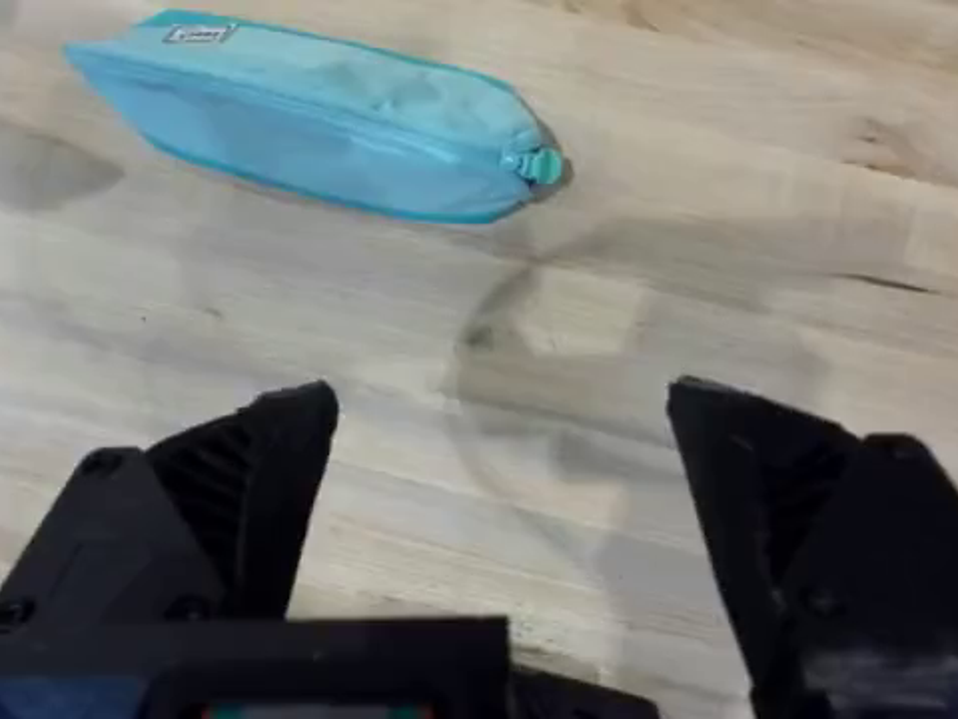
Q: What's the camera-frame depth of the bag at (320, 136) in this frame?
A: 34.3 centimetres
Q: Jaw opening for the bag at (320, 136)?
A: 7.9 centimetres
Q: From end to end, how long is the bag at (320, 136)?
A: 24.6 centimetres
